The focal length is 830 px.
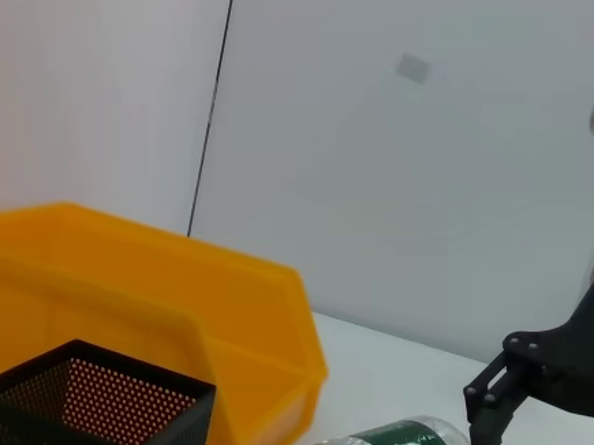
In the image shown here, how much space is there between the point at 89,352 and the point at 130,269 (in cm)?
19.3

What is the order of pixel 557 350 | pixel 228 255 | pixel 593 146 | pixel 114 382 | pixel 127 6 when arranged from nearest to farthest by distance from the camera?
pixel 114 382 < pixel 557 350 < pixel 228 255 < pixel 127 6 < pixel 593 146

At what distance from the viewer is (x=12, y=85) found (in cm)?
57.1

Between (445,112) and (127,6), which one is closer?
(127,6)

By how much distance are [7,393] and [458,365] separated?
544 mm

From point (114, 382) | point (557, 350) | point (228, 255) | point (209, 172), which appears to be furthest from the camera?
point (209, 172)

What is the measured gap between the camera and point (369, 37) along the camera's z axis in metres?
0.827

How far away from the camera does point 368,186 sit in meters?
0.846

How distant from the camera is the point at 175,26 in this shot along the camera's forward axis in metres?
0.764

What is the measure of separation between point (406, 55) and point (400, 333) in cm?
27.8

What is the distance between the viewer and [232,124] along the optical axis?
0.879m

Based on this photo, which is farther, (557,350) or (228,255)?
(228,255)

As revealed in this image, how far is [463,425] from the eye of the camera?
2.136 ft

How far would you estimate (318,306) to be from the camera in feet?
2.884

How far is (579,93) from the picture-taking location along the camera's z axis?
2.570 ft

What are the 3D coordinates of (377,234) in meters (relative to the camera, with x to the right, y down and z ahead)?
(0.082, 0.012, 0.850)

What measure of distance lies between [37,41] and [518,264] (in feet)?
1.600

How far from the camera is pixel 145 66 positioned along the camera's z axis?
2.399ft

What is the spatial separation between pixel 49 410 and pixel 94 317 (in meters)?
0.073

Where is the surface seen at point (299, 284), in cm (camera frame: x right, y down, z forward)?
(0.2, 3.9, 52.1)

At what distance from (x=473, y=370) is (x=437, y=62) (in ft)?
0.969

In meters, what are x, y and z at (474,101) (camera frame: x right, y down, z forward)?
(0.168, -0.115, 0.808)
